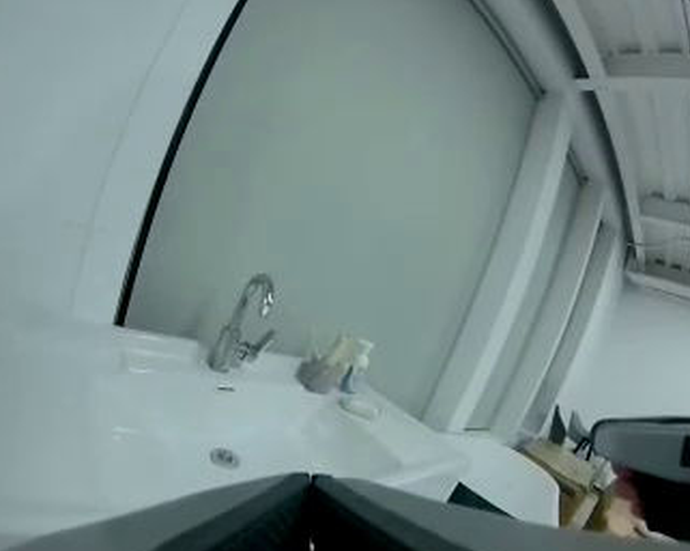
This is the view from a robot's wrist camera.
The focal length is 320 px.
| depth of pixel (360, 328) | 1.2 m |
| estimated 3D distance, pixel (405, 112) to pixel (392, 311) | 0.8 m |
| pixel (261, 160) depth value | 0.9 m |
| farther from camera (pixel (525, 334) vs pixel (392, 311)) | Pixel (525, 334) |
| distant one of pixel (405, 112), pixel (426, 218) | Pixel (426, 218) |
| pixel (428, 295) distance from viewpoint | 1.5 m |
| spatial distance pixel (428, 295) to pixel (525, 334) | 1.3 m |
